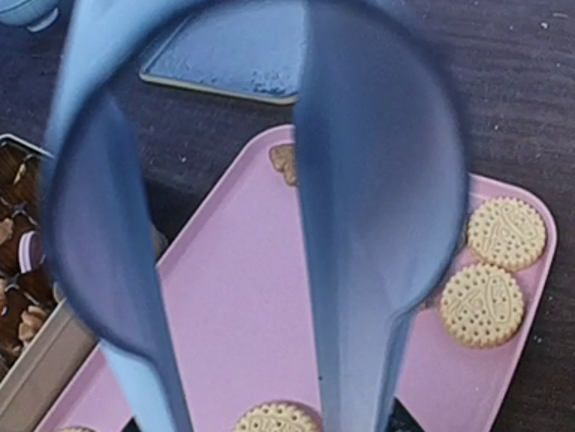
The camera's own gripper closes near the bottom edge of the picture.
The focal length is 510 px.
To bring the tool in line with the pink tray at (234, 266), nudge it left.
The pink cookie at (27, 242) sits 26.9 centimetres from the gripper's fingertips.
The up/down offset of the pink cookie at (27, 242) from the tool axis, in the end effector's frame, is 9.3 centimetres down.
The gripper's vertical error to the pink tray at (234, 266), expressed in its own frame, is 10.7 centimetres down.
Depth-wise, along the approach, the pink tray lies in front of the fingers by 19.8 centimetres.
